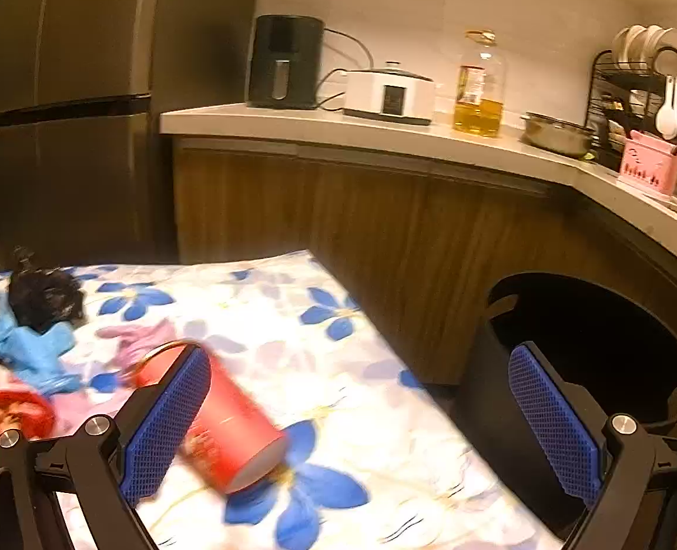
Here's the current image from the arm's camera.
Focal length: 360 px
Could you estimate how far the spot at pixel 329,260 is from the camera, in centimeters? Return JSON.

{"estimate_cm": 86.9}

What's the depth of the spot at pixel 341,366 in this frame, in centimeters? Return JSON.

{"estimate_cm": 32.3}

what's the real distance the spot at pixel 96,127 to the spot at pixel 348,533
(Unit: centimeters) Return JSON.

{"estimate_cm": 86.1}

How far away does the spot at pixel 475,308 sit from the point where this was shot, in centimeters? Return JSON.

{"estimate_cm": 89.2}

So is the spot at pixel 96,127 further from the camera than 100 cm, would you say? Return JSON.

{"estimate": false}

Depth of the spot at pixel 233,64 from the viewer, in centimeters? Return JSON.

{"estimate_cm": 102.7}

